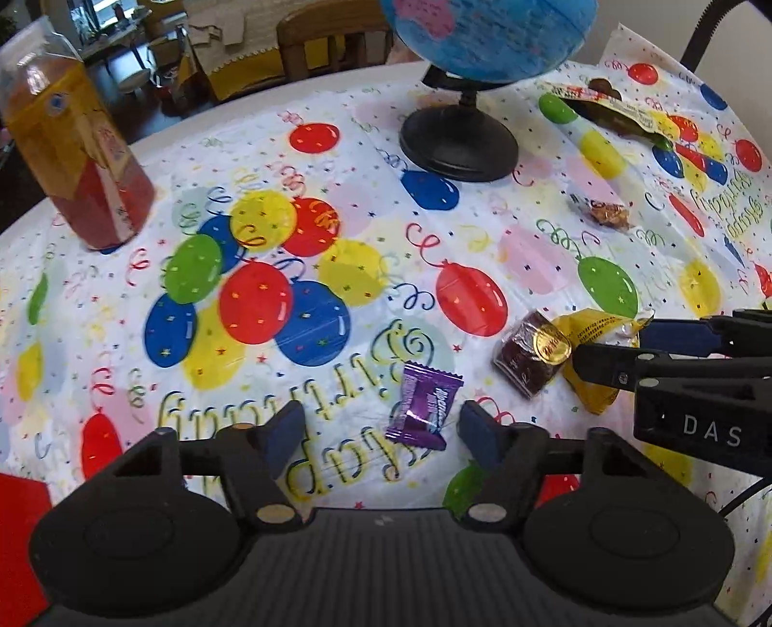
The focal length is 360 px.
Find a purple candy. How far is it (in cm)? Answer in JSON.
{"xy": [425, 408], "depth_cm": 16.2}
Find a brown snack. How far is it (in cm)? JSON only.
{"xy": [531, 352], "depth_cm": 16.1}
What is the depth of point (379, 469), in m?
0.159
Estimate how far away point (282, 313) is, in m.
0.193
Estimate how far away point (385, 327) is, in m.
0.191
